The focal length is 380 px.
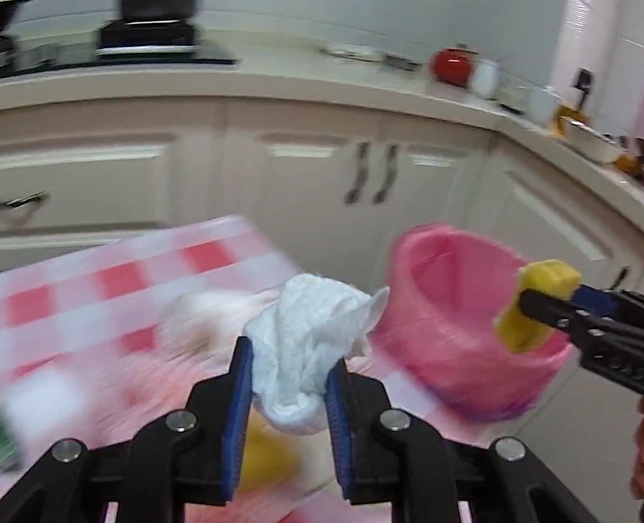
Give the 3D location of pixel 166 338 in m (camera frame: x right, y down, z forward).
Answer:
(-0.138, 0.069, 0.316)

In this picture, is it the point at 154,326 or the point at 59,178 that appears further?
the point at 59,178

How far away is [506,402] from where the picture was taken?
342 millimetres

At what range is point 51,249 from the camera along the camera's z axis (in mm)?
565

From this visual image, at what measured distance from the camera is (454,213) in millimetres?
874

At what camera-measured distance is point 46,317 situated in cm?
32.1

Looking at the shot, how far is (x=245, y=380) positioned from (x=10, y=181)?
636 mm

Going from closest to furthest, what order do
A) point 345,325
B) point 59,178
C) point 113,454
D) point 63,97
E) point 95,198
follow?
point 113,454, point 345,325, point 63,97, point 59,178, point 95,198

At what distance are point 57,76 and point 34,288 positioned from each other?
0.304 m

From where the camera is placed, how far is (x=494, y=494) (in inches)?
2.46

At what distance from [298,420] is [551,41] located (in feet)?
3.625

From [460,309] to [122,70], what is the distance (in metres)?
0.618

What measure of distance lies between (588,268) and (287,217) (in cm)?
59.0

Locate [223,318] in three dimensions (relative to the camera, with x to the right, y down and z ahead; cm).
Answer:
(-8.2, 4.8, 31.1)

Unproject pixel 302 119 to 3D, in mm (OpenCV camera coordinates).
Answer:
(-29, -238, 609)

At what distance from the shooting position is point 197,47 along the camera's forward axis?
2.134 ft

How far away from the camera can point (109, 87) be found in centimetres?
43.9

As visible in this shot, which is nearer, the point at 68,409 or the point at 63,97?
the point at 68,409

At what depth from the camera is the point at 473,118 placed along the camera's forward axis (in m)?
0.695

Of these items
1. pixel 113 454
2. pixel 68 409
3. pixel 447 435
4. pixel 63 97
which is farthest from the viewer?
pixel 63 97

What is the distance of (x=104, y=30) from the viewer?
21.45 inches

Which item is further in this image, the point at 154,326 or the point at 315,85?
the point at 315,85

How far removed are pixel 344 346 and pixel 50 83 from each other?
1.814 feet
